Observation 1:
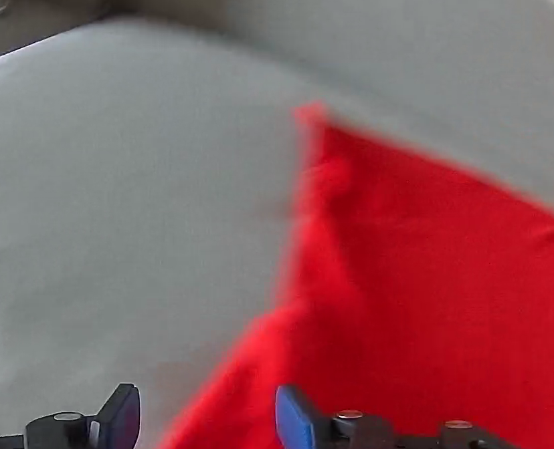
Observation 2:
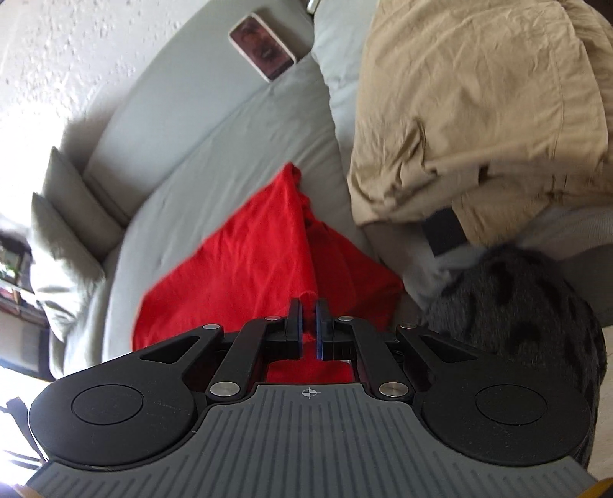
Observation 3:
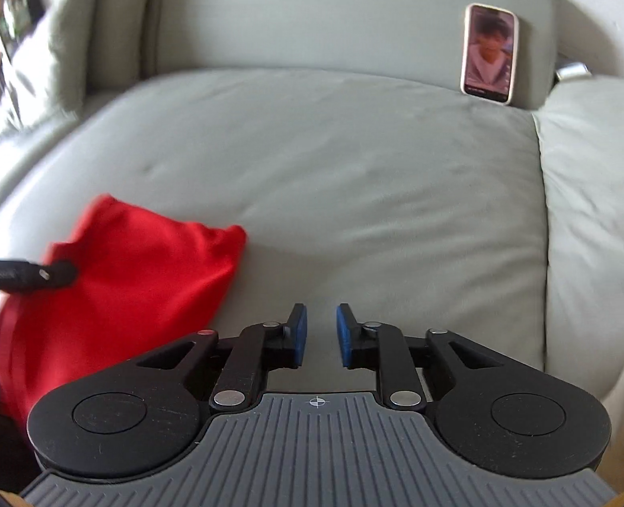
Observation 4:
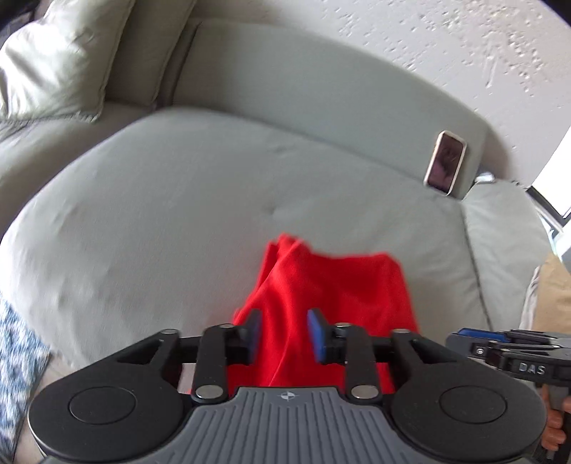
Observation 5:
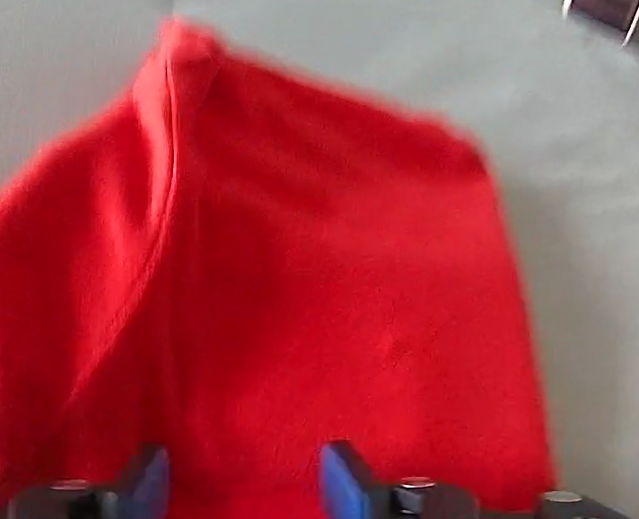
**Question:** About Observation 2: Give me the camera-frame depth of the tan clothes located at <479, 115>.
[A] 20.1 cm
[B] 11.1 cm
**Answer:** B

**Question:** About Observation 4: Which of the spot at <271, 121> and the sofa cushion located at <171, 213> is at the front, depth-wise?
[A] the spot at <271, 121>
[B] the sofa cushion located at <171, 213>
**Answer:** B

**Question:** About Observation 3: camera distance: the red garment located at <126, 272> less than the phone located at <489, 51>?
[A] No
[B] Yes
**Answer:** B

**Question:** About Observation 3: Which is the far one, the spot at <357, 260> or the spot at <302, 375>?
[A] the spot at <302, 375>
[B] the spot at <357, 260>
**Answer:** B

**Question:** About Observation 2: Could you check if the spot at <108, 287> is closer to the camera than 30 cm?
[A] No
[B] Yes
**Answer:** A

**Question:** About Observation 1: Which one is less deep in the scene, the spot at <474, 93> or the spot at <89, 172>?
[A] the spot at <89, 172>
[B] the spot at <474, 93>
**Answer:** A

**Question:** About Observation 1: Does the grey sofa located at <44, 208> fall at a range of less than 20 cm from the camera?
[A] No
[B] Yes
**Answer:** A

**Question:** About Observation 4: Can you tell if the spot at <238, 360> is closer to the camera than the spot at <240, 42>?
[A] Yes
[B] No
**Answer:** A

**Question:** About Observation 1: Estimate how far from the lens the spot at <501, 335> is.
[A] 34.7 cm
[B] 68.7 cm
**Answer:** A

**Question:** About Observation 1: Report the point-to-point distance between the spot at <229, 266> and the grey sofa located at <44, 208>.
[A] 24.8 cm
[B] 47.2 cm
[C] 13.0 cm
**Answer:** C

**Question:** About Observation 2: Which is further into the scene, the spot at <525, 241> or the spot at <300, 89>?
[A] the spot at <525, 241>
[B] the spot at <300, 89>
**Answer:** B

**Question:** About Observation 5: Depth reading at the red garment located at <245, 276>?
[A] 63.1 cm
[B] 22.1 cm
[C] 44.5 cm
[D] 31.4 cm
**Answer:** B

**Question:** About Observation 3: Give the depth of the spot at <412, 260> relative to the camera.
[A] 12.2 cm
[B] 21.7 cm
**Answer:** B

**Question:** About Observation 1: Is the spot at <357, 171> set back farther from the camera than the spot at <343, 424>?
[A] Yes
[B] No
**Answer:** A

